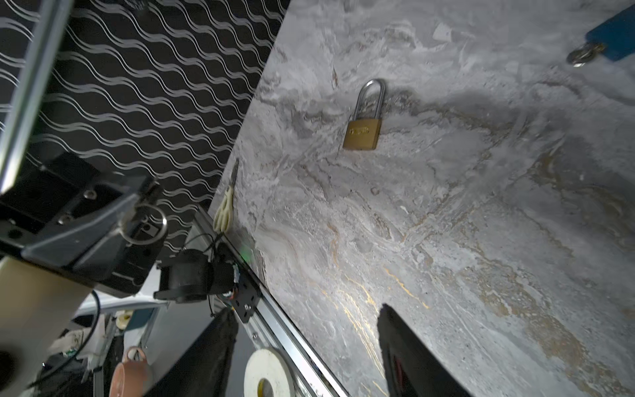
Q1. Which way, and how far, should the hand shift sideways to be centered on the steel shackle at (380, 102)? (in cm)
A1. Looks like 12.2 centimeters right.

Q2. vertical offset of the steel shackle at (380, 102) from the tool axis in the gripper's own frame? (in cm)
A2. You'd move 5.0 centimeters up.

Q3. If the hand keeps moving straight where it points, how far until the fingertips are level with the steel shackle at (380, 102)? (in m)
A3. 0.314 meters more.

